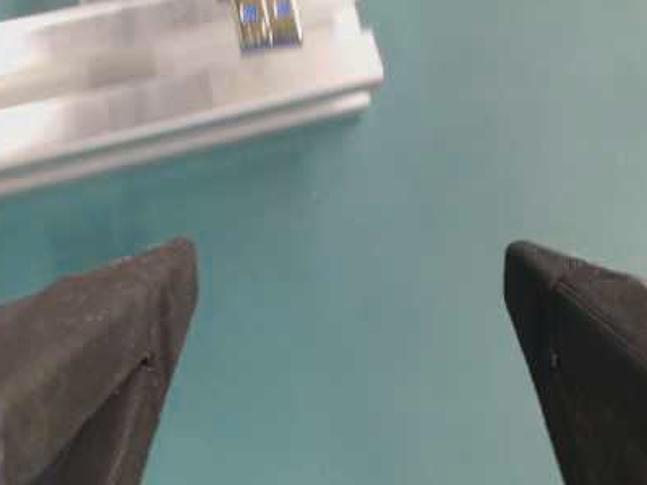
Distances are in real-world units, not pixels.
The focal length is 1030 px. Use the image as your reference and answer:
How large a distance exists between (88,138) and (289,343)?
0.067 meters

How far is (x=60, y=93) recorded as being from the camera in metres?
0.219

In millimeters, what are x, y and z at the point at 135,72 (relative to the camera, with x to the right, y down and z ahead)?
(-40, -36, 220)

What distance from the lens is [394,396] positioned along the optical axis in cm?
24.5

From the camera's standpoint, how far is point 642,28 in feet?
0.878

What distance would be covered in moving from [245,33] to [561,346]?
0.288 feet

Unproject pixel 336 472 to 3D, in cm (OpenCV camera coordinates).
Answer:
(0.3, 5.3, 24.0)

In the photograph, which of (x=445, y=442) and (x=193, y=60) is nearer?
(x=193, y=60)

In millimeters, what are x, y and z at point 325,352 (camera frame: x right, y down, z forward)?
(0, 26, 244)

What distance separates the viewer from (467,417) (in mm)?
246

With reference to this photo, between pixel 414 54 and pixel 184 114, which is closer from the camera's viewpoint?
pixel 184 114

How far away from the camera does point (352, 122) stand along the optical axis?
0.833 feet

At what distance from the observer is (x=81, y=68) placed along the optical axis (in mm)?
219

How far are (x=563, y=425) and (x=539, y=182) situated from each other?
12.7 centimetres

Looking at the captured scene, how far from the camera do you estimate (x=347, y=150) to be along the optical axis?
0.253 metres

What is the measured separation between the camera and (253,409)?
240 millimetres

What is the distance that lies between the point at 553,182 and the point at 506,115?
0.067 ft

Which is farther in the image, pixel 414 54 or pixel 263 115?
pixel 414 54

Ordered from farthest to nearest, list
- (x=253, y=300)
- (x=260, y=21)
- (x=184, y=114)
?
(x=253, y=300)
(x=184, y=114)
(x=260, y=21)

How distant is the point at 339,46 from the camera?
0.740 ft

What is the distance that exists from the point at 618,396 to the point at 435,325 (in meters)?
0.135

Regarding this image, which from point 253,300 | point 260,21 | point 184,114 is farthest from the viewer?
point 253,300

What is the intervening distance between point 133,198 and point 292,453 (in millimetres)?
70
